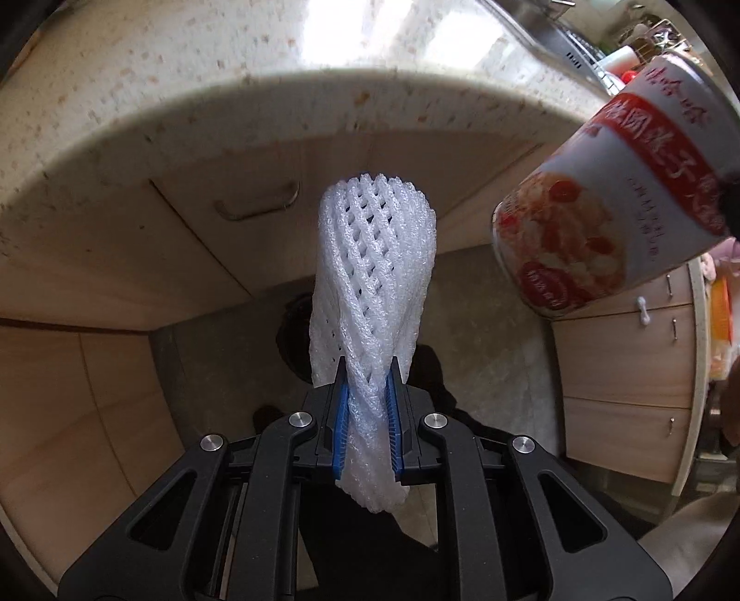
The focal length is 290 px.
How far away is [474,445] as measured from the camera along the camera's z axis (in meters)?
0.06

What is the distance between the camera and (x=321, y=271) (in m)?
0.12

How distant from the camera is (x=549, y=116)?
0.456 ft

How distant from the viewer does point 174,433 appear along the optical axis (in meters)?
0.63

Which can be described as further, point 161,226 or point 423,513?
point 423,513

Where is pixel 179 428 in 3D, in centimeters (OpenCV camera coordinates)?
(-55.0, 37.9, 65.5)

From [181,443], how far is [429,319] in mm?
875

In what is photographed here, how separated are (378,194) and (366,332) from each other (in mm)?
63

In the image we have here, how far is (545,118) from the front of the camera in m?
0.14

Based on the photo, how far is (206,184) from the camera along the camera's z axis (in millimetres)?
161

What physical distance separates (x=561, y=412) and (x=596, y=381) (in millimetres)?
320

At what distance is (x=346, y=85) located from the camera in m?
0.10

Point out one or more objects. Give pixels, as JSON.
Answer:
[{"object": "white foam net", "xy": [370, 277]}]

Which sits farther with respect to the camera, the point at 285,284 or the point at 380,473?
the point at 285,284

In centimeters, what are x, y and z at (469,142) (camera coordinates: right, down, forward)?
(9.0, -13.6, 20.6)

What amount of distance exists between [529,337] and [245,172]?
1129 millimetres

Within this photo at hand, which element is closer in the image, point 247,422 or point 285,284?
point 285,284

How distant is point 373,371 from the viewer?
101mm
